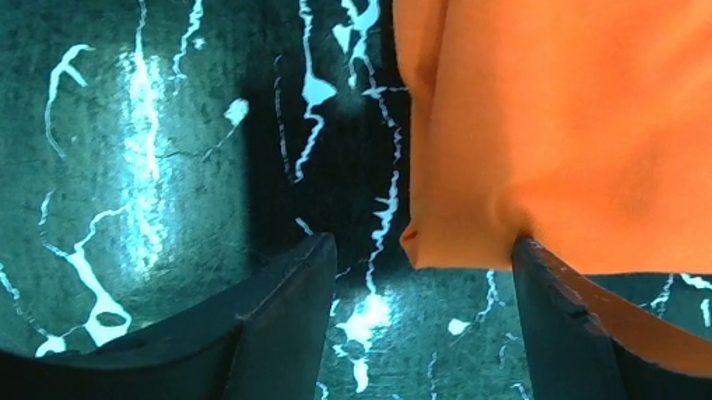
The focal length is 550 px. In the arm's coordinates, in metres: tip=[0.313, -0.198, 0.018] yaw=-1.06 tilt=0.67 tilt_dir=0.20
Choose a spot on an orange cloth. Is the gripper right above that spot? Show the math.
Orange cloth: at (637, 24)
Going straight down, the gripper lands at: (421, 254)
Gap right in the picture: about 0.055 m
Gap up in the picture: about 0.062 m
Picture right, in the arm's axes = (cos(yaw), sin(yaw)) = (cos(-1.06), sin(-1.06)) = (0.489, -0.872)
Picture up, in the arm's axes = (-sin(yaw), cos(yaw)) = (0.872, 0.489)
Move = gap right * picture right + gap up * picture up = 0.055 * (0.489, -0.872) + 0.062 * (0.872, 0.489) = (0.081, -0.018) m
Goal = tip + move = (0.313, -0.198) + (0.081, -0.018) = (0.394, -0.216) m
Distance to move = sqrt(0.081^2 + (-0.018)^2) = 0.083 m
Lined up (within 0.02 m)? 0.083 >= 0.02, so no
